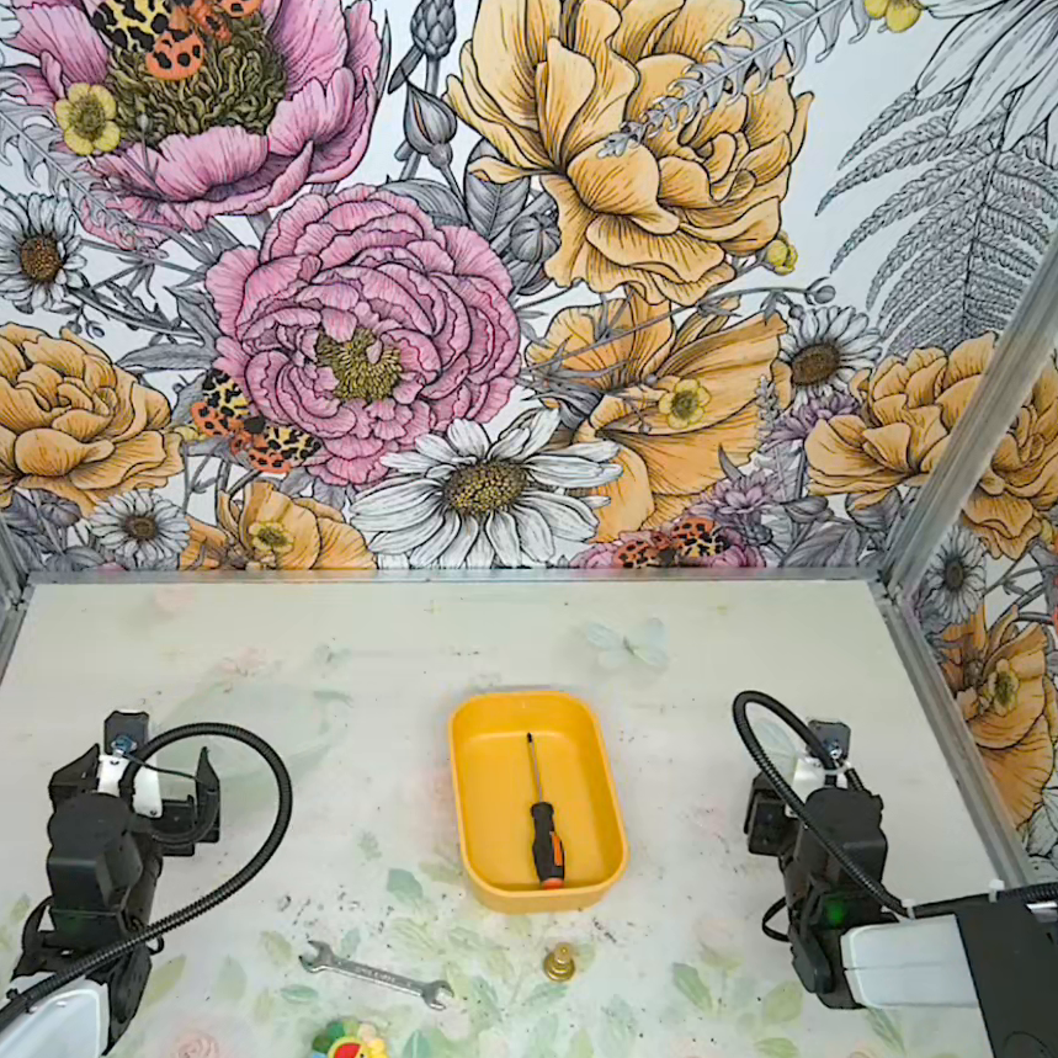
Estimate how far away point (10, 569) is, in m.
1.240
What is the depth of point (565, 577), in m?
1.296
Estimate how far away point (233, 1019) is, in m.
0.874
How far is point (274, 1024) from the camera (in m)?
0.872
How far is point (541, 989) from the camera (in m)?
0.891
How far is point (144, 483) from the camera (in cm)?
116.6
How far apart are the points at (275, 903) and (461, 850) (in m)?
0.199
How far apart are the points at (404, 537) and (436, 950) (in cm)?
54.9
